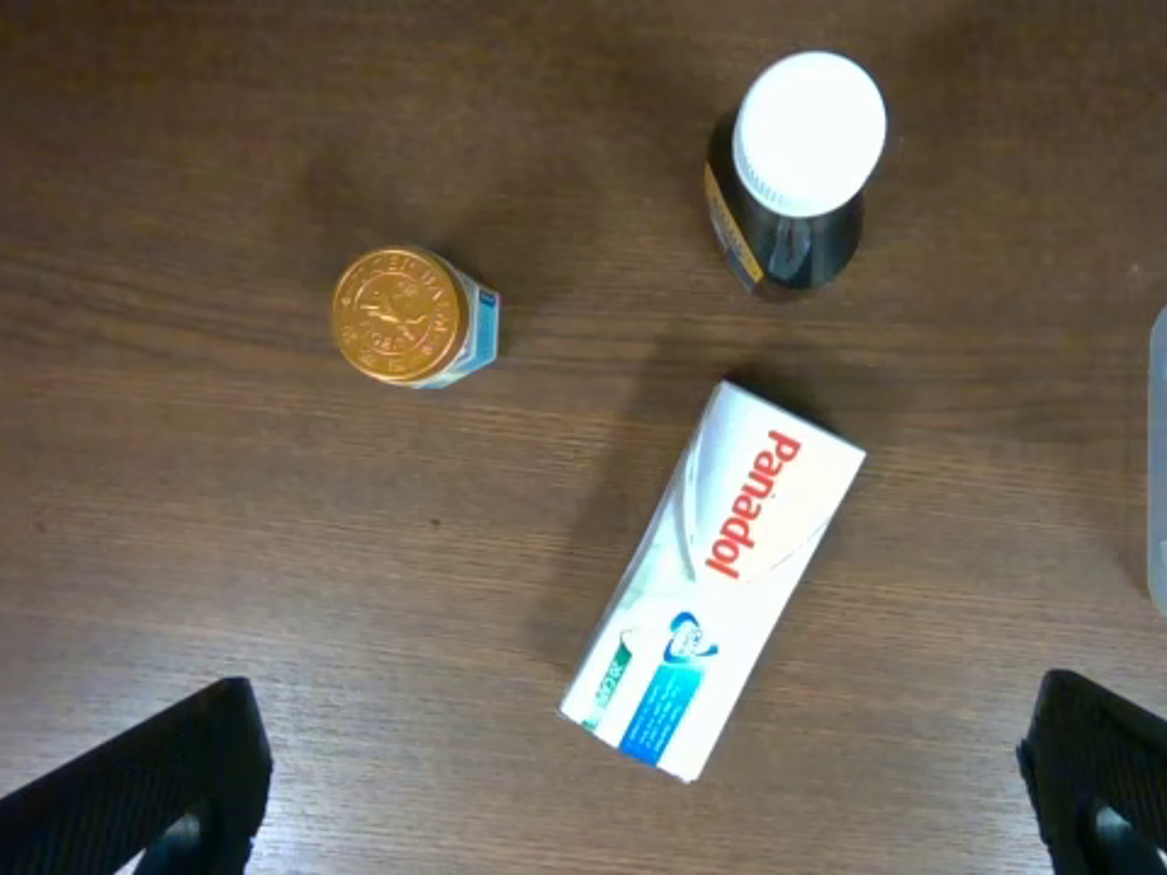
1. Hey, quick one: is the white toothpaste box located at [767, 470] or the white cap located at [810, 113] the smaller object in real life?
white cap
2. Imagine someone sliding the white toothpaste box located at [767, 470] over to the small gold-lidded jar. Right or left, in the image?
left
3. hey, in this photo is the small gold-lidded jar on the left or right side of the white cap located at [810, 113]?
left
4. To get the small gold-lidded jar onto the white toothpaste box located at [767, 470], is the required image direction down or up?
down
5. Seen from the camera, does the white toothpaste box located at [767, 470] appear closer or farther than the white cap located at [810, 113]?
farther
